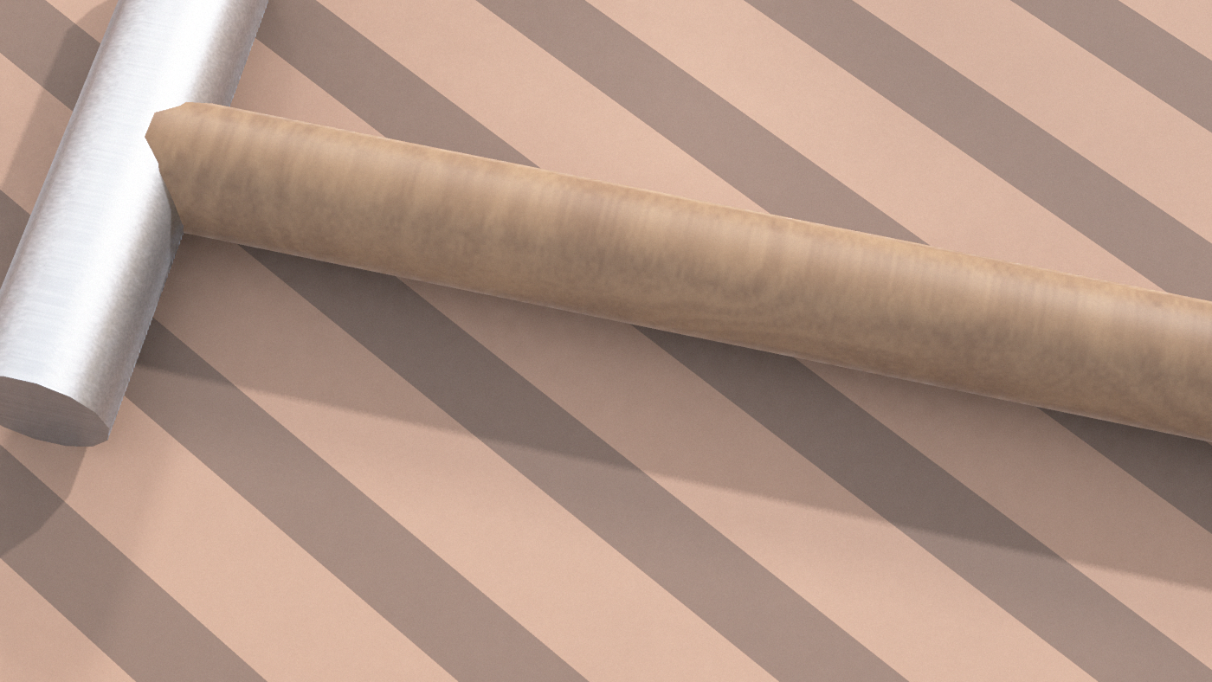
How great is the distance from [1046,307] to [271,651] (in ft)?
0.49

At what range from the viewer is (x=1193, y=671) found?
0.36m

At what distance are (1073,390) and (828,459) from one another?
0.05 metres

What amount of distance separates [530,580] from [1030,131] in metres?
0.14

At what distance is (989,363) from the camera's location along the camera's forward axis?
1.196 ft

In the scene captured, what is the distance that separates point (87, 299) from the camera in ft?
1.19

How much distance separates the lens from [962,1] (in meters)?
0.42

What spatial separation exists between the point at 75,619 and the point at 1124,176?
0.710ft

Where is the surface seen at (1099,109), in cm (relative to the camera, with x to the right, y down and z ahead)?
(9.9, -4.6, 41.3)

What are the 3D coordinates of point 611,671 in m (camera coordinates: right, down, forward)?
(0.001, 0.057, 0.358)

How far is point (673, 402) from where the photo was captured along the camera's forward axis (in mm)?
382

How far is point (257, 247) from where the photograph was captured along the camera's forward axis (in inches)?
15.17

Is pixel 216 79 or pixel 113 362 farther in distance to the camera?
pixel 216 79

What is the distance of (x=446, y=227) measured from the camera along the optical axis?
371 millimetres

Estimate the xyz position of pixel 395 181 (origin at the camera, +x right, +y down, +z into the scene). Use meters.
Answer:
(-0.038, -0.029, 0.373)

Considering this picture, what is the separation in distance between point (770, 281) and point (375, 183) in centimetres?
7.3

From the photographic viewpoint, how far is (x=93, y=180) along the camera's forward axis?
37.1 cm

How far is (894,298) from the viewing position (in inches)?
14.35

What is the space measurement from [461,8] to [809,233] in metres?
0.10

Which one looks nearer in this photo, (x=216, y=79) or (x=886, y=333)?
(x=886, y=333)
